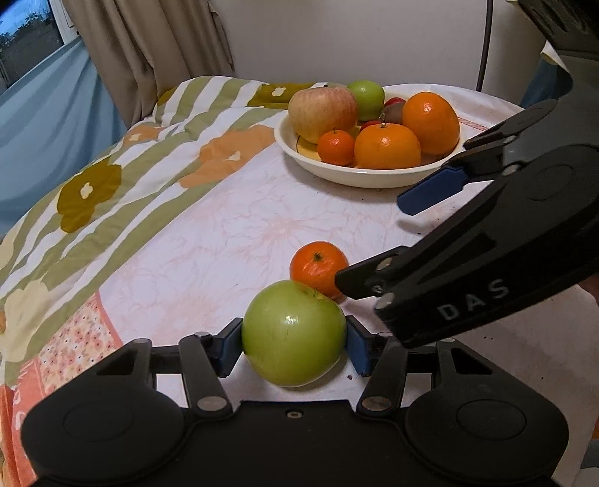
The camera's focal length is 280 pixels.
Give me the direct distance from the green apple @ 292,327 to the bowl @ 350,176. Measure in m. 0.138m
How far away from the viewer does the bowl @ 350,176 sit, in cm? 20.9cm
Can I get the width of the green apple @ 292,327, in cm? 5.0cm
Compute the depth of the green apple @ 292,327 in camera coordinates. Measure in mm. 119mm
